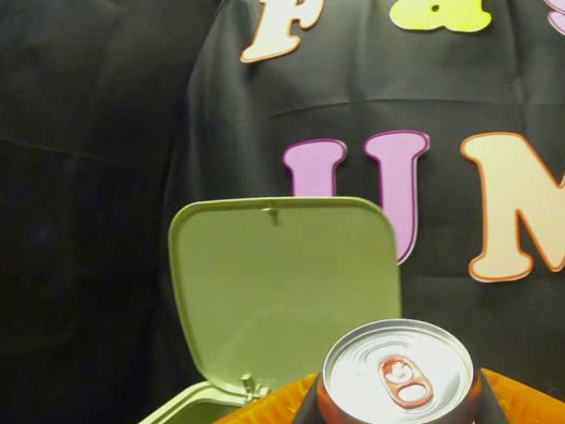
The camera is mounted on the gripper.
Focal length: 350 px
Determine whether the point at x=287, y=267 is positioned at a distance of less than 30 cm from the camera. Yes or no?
Yes.

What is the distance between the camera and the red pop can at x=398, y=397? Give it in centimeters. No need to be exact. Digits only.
10

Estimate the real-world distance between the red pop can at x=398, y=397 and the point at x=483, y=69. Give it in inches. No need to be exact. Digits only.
27

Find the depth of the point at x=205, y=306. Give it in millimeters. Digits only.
277

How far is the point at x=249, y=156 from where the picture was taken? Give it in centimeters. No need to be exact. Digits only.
79

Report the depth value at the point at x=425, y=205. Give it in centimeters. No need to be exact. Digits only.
58

